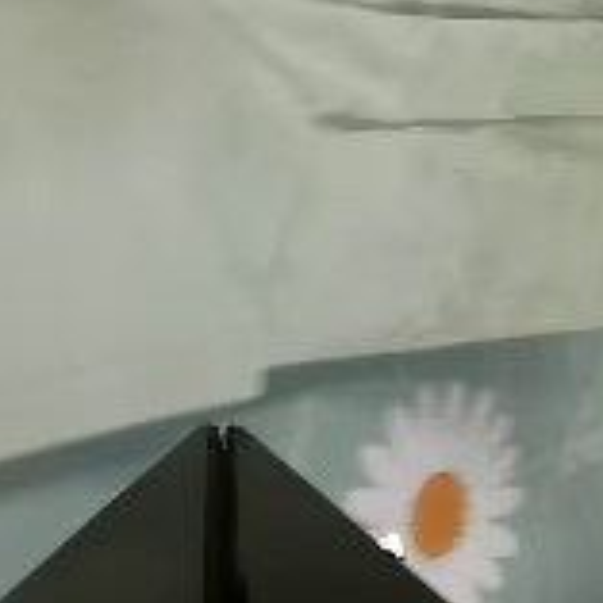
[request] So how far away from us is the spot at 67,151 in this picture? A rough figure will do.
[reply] about 0.29 m
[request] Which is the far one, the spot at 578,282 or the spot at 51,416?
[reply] the spot at 578,282
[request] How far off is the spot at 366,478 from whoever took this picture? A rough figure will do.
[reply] about 0.38 m
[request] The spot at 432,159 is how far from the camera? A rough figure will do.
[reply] about 0.40 m
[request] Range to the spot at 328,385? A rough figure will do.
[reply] about 0.36 m
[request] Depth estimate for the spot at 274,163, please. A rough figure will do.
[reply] about 0.34 m
